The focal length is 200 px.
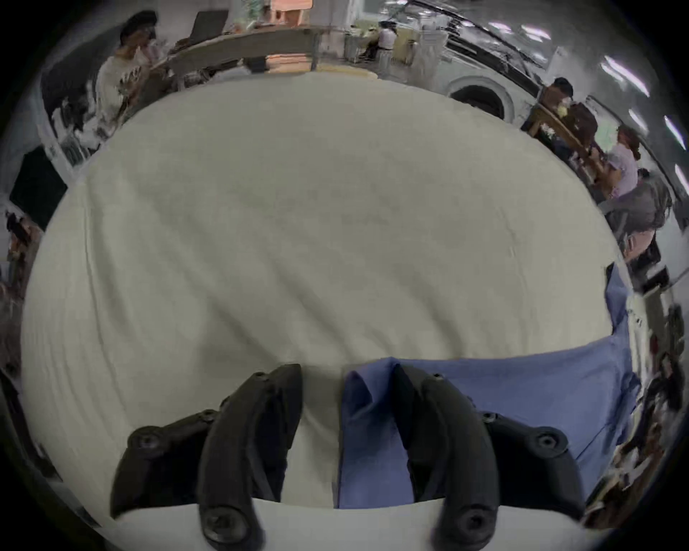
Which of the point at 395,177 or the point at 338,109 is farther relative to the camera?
the point at 338,109

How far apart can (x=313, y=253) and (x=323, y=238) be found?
0.045 ft

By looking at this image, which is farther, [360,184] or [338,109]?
[338,109]

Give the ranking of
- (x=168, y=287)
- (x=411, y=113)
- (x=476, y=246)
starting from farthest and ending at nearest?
(x=411, y=113) > (x=476, y=246) > (x=168, y=287)

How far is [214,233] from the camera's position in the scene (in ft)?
0.428

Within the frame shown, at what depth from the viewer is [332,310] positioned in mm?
118

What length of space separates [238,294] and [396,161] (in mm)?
192

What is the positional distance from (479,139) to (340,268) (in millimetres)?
398

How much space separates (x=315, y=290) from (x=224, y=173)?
5.87 inches

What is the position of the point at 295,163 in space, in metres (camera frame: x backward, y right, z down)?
(-0.170, -0.047, -0.106)

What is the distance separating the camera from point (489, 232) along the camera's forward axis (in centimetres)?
16.1

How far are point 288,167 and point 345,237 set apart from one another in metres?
0.093

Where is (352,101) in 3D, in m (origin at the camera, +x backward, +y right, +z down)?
(-0.270, 0.014, -0.304)

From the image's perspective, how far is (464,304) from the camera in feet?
0.419

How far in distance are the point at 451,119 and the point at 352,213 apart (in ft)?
1.259

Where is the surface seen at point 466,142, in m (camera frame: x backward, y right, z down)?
(-0.253, 0.202, -0.222)

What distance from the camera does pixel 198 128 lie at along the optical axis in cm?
20.4

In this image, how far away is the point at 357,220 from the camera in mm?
147

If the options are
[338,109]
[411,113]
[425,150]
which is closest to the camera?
[425,150]

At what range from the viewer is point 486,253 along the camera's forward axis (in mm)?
150

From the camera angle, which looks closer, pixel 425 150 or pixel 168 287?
pixel 168 287

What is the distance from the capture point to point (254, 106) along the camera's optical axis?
238 mm

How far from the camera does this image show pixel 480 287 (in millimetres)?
134
